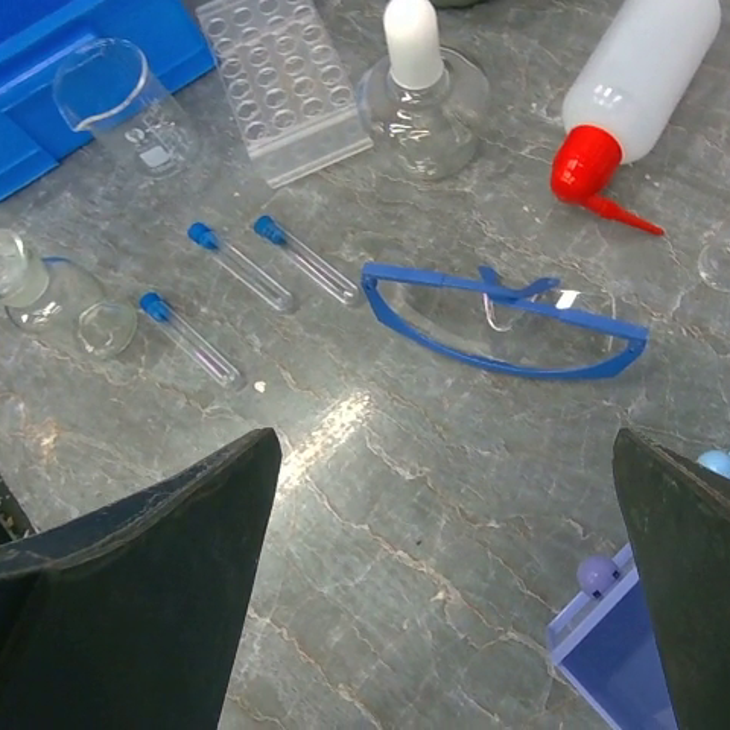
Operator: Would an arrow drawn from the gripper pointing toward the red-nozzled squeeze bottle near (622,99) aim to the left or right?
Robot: Right.
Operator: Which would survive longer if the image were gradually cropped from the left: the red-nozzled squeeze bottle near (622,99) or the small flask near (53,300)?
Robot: The red-nozzled squeeze bottle.
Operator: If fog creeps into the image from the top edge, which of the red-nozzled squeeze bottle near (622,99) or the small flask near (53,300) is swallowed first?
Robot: The red-nozzled squeeze bottle.
